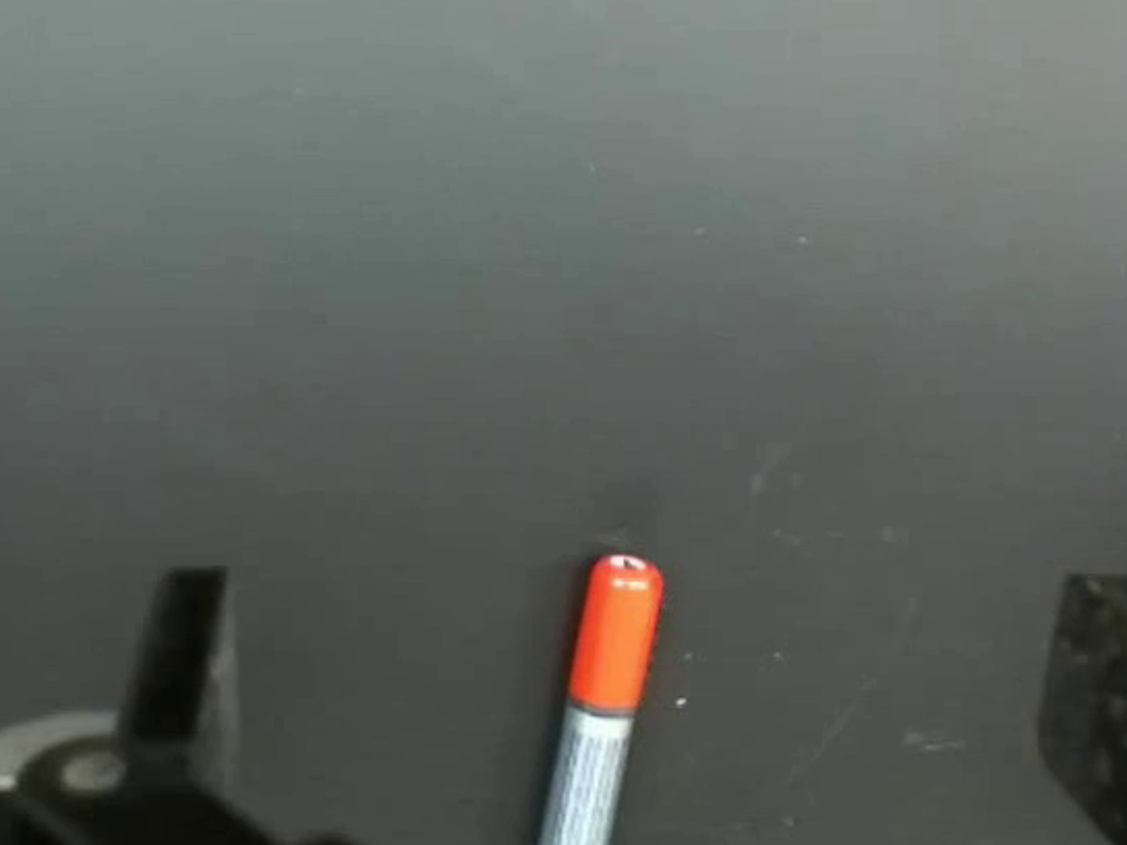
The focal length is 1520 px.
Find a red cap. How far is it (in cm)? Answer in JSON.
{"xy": [612, 659], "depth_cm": 39.1}
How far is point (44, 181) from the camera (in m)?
0.365
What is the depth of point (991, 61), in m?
0.366
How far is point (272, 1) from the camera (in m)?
0.356
